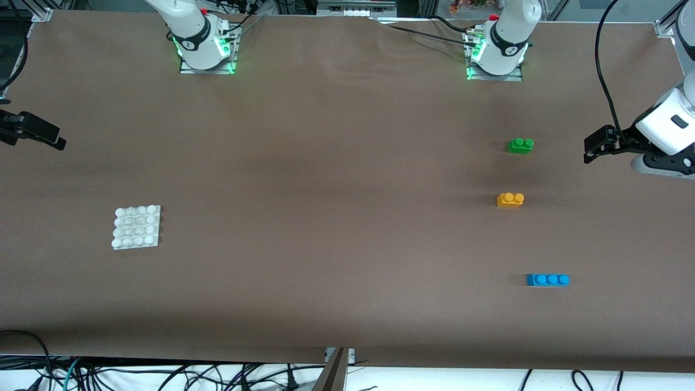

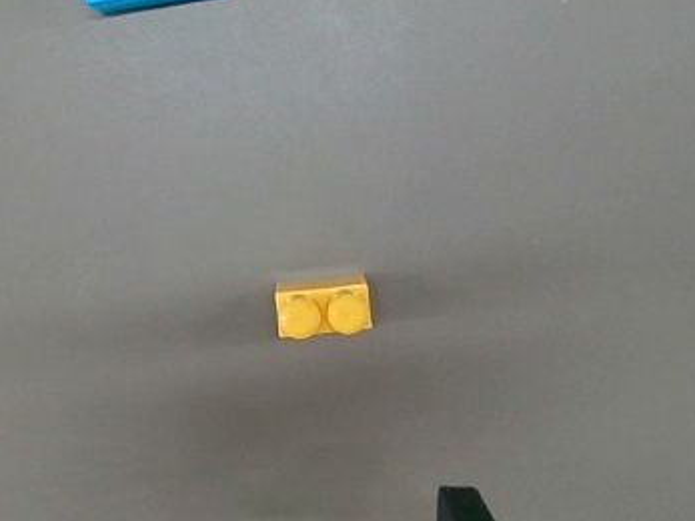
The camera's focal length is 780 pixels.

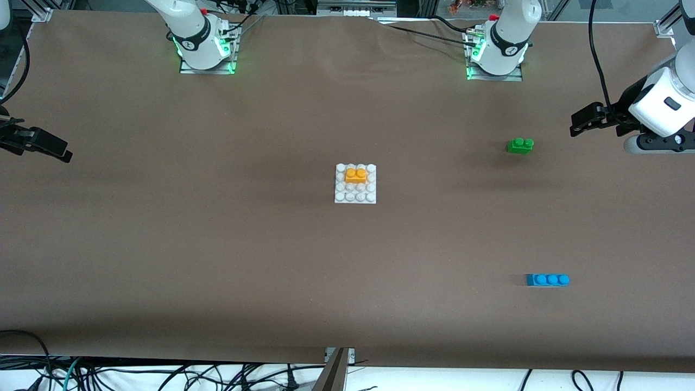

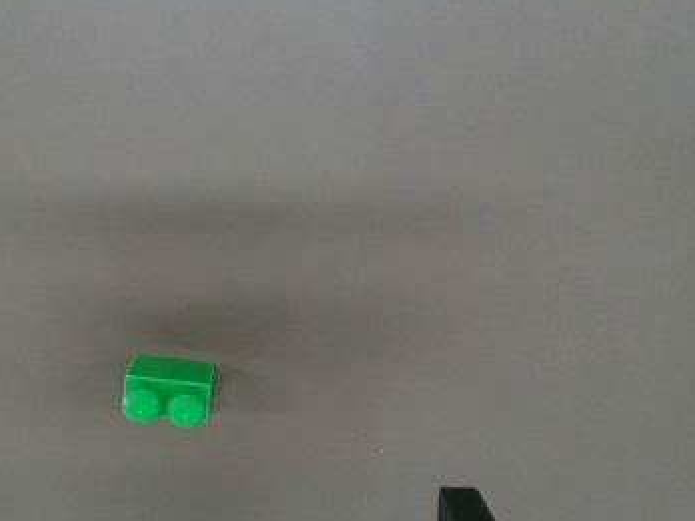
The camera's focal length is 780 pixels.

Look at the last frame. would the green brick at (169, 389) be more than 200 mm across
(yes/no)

no

